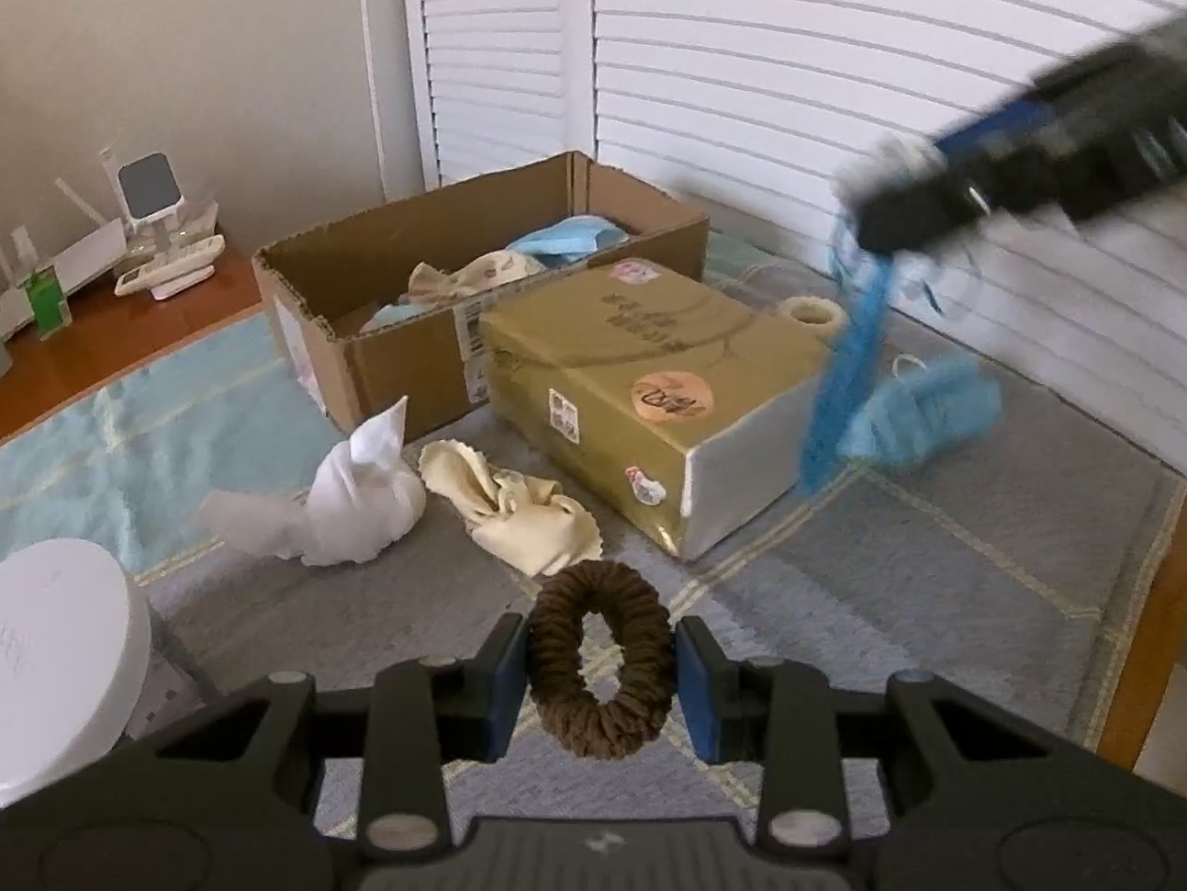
(1) After a horizontal flip of the image, would the white-lidded jar sit on the left side of the gold tissue pack?
Solution: no
(2) Using a heat-style depth colormap where near is light and far is dark, would the gold tissue pack or the cream scrunchie be the darker patch? Answer the gold tissue pack or the cream scrunchie.
Solution: the cream scrunchie
(3) Were the two exactly the same model, which would appear bigger in this gripper's view, the white-lidded jar or the cream scrunchie?
Solution: the white-lidded jar
(4) Which side edge of the image is the white-lidded jar close to, right or left?
Solution: left
(5) With depth measured from the camera, does `depth(the white-lidded jar) > depth(the gold tissue pack)` hold?
Solution: no
(6) Split the photo with one vertical cut so the blue mask and the gold tissue pack land in different parts: is the blue mask in the right or left part?
Solution: right
